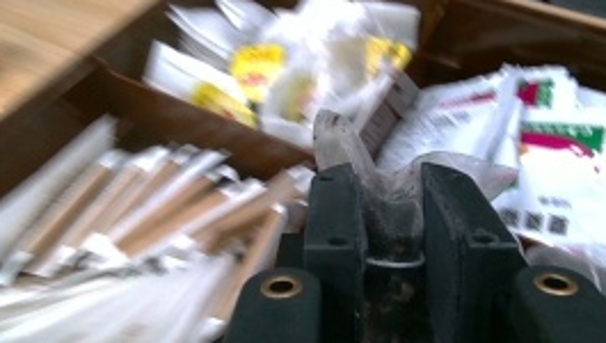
Question: In this picture, how far from the camera is the yellow-marked sachets at pixel <291, 67>?
Answer: approximately 9.0 in

Question: The point at <355, 58> and the point at <572, 117>: which one is nearer to the camera?
Answer: the point at <572, 117>

Question: Is the long white-and-brown stick packets at pixel <99, 227> nearer the camera than the point at <504, 3> is?
Answer: yep

Question: How far is the point at <234, 170> from where the picture was taken?
Answer: approximately 8.7 in

Question: Order the point at <8, 97> and the point at <392, 138> by distance to the camera: which is closest?
Answer: the point at <392, 138>

Question: How far away from the viewer does the point at <415, 147> sit?
Answer: approximately 9.0 in

Question: Give the 3D distance separating the long white-and-brown stick packets at pixel <99, 227> and the point at <572, 117>.
Answer: approximately 8.1 in

